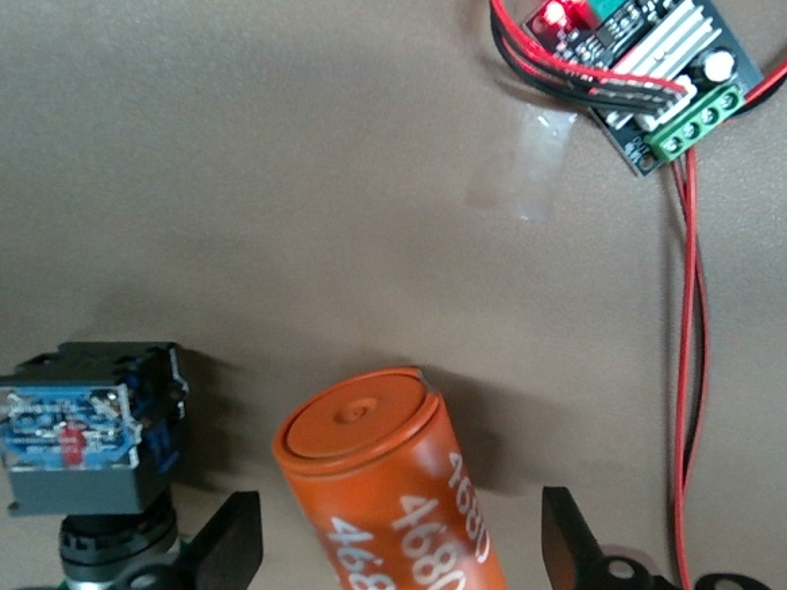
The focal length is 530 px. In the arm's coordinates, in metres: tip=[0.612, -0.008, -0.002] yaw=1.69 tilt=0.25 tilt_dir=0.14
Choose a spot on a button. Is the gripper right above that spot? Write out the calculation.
Button: at (81, 430)
Where the gripper would land: (403, 504)
Error right in the image ≈ -0.079 m
Error up in the image ≈ 0.042 m
Image right, in the arm's axes = (cos(yaw), sin(yaw)) = (cos(1.69), sin(1.69)) = (-0.119, 0.993)
Image up, in the arm's axes = (-sin(yaw), cos(yaw)) = (-0.993, -0.119)
Move = error right * image right + error up * image up = -0.079 * (-0.119, 0.993) + 0.042 * (-0.993, -0.119) = (-0.032, -0.083) m
Target = tip + move = (0.612, -0.008) + (-0.032, -0.083) = (0.580, -0.091) m
Distance to move = sqrt((-0.032)^2 + (-0.083)^2) = 0.089 m
Lined up (within 0.02 m)? 0.089 >= 0.02, so no
